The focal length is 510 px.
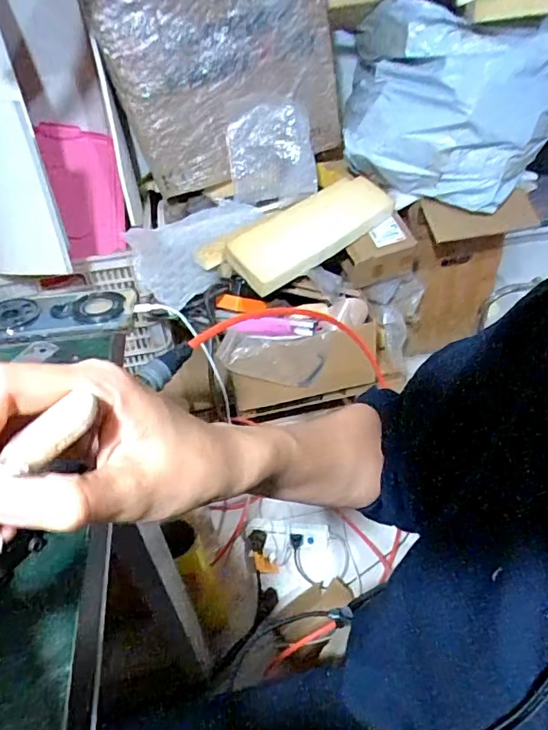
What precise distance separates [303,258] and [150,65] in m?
0.63

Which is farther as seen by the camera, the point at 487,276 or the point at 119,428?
the point at 487,276

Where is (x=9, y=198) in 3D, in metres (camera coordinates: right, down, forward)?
(-0.585, -0.366, 1.202)

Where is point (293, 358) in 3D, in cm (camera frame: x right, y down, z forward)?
(4.7, -1.3, 120.4)

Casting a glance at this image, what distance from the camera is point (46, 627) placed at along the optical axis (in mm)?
302

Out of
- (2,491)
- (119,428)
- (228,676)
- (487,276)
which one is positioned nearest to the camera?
(2,491)

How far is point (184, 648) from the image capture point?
98.0 cm

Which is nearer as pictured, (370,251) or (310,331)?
(310,331)

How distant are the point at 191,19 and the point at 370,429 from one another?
4.464 ft

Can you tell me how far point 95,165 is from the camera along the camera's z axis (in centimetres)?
145.5

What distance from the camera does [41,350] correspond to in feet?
1.74

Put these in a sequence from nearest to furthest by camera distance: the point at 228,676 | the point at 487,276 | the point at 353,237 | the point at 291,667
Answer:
the point at 291,667 → the point at 228,676 → the point at 353,237 → the point at 487,276

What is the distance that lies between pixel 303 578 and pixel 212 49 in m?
1.29

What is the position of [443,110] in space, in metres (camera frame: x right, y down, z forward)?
(0.392, -0.585, 1.204)

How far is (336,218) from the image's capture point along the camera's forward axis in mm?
1245

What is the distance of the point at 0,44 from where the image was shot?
1.14 meters

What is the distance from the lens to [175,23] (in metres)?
1.32

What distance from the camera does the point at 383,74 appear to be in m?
1.30

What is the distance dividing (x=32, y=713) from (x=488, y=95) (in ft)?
4.47

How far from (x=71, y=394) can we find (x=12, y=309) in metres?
0.42

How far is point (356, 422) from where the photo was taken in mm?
380

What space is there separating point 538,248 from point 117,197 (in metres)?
1.92

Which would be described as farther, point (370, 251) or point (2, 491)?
point (370, 251)
